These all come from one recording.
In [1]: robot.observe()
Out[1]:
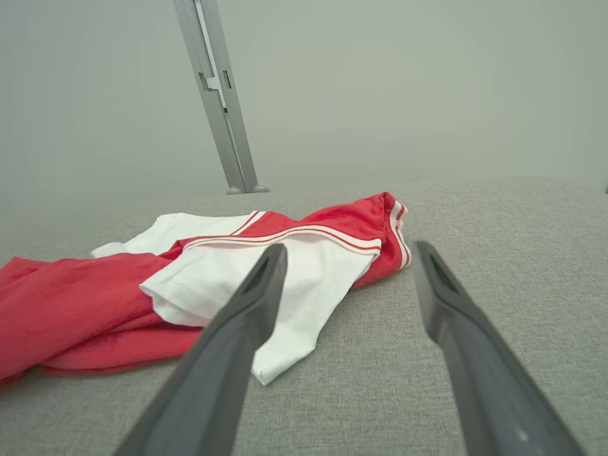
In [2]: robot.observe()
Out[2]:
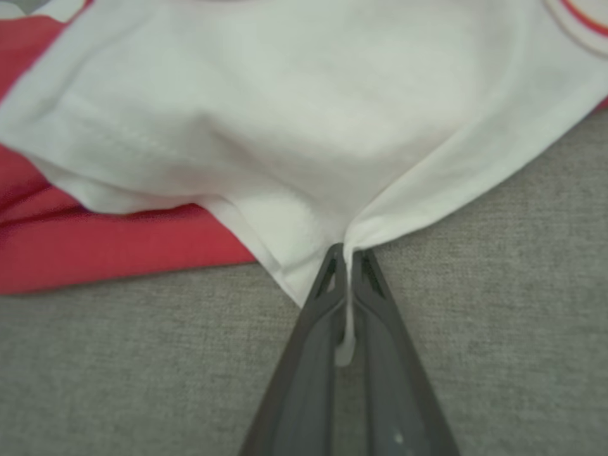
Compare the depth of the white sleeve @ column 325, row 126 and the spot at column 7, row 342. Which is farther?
The spot at column 7, row 342
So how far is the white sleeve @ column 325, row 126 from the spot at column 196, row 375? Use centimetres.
7.8 cm
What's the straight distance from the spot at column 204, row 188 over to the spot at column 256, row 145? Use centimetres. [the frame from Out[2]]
2.2 cm
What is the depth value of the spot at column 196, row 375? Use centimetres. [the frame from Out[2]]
9.2 cm
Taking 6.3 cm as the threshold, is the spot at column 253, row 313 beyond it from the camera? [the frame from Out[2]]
Yes
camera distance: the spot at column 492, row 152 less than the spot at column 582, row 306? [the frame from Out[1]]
No
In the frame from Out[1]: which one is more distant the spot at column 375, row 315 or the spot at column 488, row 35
The spot at column 488, row 35
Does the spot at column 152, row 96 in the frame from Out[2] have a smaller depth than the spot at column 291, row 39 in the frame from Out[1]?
Yes
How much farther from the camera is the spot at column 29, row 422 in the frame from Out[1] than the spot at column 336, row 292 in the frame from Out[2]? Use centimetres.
12.3 cm
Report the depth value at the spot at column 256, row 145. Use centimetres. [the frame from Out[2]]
7.8 cm
